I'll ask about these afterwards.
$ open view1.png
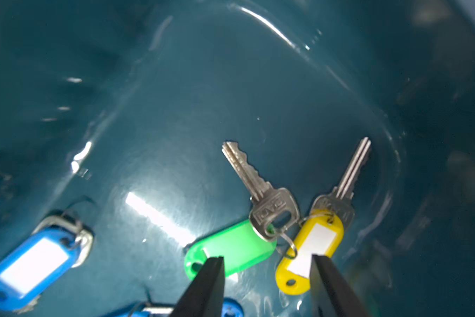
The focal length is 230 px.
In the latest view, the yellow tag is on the right.
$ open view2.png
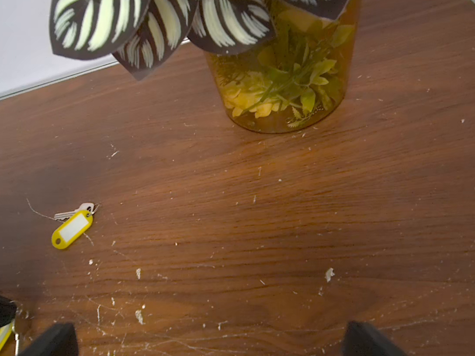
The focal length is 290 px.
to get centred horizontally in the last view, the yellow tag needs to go right.
